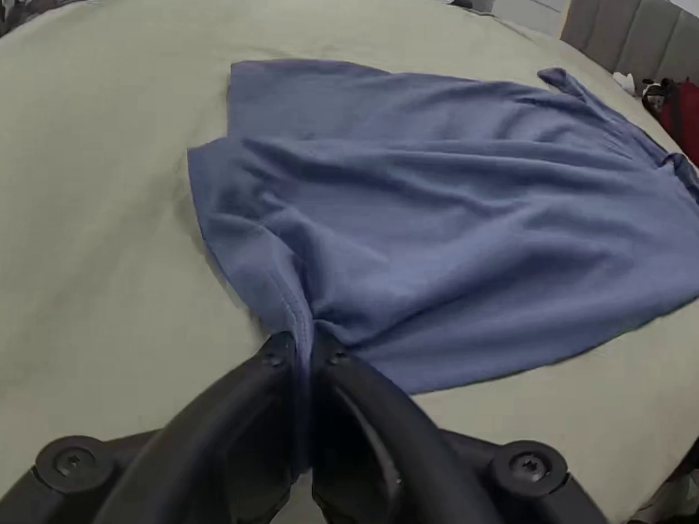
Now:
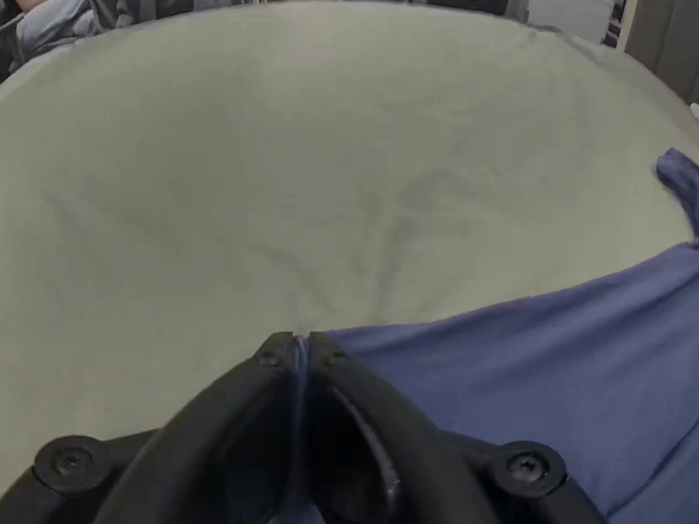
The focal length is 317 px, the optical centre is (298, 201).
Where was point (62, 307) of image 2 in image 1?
[132, 76]
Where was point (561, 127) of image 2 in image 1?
[457, 45]
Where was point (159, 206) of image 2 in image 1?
[196, 45]
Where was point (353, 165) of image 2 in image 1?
[309, 37]
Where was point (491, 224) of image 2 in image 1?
[388, 59]
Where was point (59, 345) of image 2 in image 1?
[131, 85]
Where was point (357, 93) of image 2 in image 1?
[316, 19]
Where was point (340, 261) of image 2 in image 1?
[300, 58]
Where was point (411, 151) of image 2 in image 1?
[345, 36]
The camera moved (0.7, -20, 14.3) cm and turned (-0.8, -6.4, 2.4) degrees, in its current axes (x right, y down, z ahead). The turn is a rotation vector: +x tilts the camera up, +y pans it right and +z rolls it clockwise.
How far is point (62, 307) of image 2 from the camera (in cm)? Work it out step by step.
In image 1: (132, 76)
Lens distortion: too large to triangulate
Depth by eye: about 16.4 cm
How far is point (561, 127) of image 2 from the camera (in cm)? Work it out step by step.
In image 1: (457, 45)
Lens distortion: too large to triangulate
Depth by eye: about 27.8 cm
